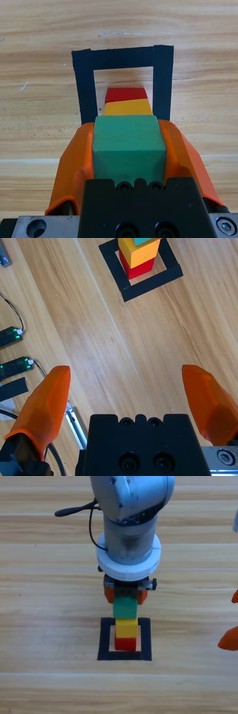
distance camera the green cube seen at [128, 145]
=> Roughly 4.6 inches.
Need depth of the surface at [110, 5] from the camera.
=> Roughly 7.8 inches.
The surface at [85, 169] further away than the surface at [93, 205]? True or false?
=> True.
How far off is the surface at [43, 78] from the surface at [58, 61]?
=> Roughly 1.0 inches.
Work out whether the surface at [114, 211] or the surface at [43, 78] is the more distant one.
=> The surface at [43, 78].
Give the depth of the surface at [58, 61] relative to the camera.
=> Roughly 8.7 inches.
Estimate depth: the surface at [111, 171].
=> Roughly 4.7 inches.
Please compute the straight-line distance between the surface at [110, 5] and the green cube seen at [128, 145].
=> Roughly 5.7 inches.
